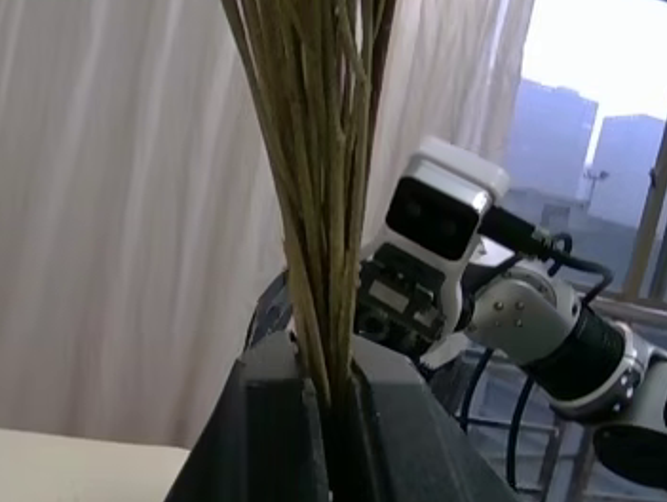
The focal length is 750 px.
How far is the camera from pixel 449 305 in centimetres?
36.1

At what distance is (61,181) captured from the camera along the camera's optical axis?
132.3cm

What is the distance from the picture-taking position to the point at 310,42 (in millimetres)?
78

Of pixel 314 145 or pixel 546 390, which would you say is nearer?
pixel 314 145

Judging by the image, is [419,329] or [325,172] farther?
[419,329]

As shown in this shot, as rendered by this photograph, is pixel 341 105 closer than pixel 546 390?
Yes

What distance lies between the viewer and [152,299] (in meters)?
1.394

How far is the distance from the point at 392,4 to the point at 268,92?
0.016 metres

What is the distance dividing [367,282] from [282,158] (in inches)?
11.13

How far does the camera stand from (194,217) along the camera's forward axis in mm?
1382

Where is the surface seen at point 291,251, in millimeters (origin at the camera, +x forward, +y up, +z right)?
(81, 0, -5)

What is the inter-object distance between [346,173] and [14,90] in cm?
138.2

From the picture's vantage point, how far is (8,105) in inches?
51.26

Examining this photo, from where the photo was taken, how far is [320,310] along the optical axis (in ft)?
0.262

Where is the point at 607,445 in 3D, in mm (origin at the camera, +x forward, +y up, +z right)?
(427, -109, 151)

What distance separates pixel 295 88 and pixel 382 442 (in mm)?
37

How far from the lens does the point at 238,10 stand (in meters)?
0.080
